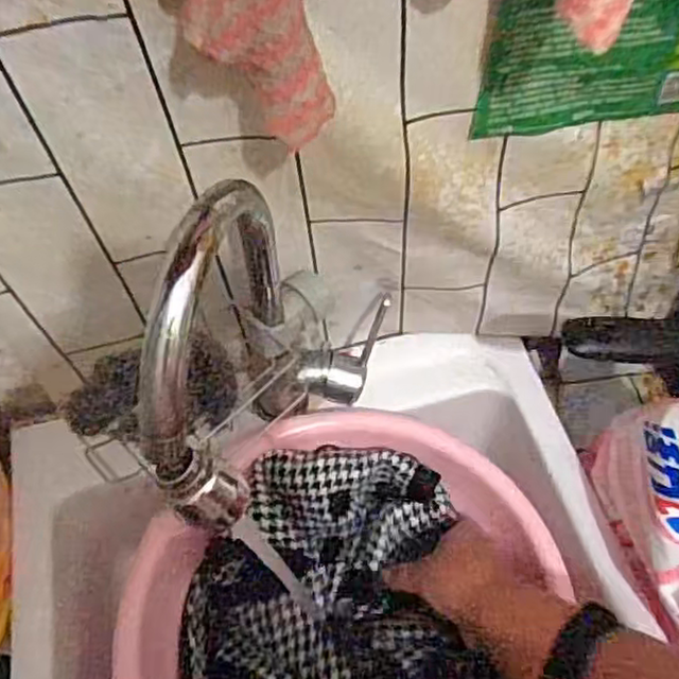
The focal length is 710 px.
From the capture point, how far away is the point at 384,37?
0.409 metres

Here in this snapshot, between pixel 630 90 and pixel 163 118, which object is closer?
pixel 163 118

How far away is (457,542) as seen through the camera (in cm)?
60.1

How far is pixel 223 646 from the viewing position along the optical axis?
0.605m

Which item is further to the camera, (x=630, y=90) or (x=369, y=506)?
(x=369, y=506)

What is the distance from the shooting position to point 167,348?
0.350 meters

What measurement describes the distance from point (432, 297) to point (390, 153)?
19.9cm

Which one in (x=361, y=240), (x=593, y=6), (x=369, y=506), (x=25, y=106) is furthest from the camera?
(x=369, y=506)

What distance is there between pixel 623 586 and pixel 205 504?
37.1 centimetres

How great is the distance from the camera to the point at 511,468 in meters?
0.661

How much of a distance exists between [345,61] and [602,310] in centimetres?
37.2

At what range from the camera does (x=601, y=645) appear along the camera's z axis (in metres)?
0.446

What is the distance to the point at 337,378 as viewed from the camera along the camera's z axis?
61.4 cm

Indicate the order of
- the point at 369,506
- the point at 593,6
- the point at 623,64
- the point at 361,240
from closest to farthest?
the point at 593,6, the point at 623,64, the point at 361,240, the point at 369,506

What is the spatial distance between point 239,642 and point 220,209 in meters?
0.391

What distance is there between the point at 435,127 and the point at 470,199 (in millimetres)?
75

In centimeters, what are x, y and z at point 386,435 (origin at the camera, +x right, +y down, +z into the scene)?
(4.2, 8.4, 63.5)

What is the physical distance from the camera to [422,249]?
22.59 inches

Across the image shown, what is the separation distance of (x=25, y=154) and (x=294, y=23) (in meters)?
0.200

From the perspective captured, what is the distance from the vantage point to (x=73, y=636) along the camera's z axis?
58.0 cm

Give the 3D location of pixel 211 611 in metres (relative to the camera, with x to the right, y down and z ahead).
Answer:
(-0.105, 0.225, 0.610)

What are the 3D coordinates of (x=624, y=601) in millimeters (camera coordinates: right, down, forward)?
(230, 210, 580)
